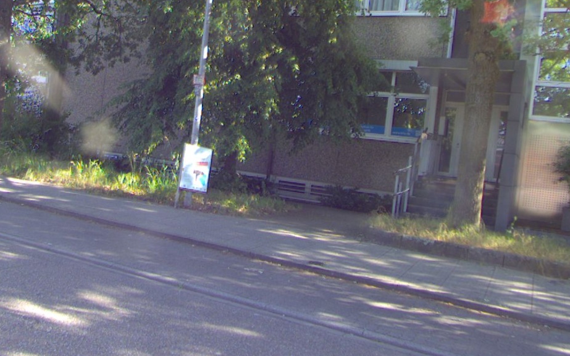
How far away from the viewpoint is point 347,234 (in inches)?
456

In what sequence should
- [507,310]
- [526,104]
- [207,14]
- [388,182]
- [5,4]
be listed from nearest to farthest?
[507,310] < [207,14] < [5,4] < [526,104] < [388,182]

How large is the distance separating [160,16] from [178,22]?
486mm

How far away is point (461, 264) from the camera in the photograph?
33.0 feet

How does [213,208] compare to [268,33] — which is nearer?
[213,208]

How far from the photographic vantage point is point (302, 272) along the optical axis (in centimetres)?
840

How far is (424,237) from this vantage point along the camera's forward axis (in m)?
11.0

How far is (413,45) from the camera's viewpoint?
1945 cm

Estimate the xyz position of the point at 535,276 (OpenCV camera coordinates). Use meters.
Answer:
(3.57, 1.37, 9.84)

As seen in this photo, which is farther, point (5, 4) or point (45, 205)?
point (5, 4)

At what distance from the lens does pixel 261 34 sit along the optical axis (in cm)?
1422

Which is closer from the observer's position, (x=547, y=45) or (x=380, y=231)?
(x=380, y=231)

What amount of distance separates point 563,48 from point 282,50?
257 inches

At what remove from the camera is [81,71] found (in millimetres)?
23824

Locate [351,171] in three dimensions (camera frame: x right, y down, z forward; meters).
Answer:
(2.03, -0.22, 20.15)

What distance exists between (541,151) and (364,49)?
5.58 metres

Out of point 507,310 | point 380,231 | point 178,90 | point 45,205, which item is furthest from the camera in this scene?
point 178,90

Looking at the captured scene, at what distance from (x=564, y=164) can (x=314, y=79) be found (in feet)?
20.4

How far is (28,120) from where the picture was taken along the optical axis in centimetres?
1650

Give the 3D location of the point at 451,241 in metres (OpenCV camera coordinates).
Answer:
(2.65, 0.98, 10.73)

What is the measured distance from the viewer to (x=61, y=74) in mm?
24113

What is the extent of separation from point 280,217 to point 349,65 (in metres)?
4.27

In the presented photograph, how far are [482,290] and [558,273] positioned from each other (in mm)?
2104
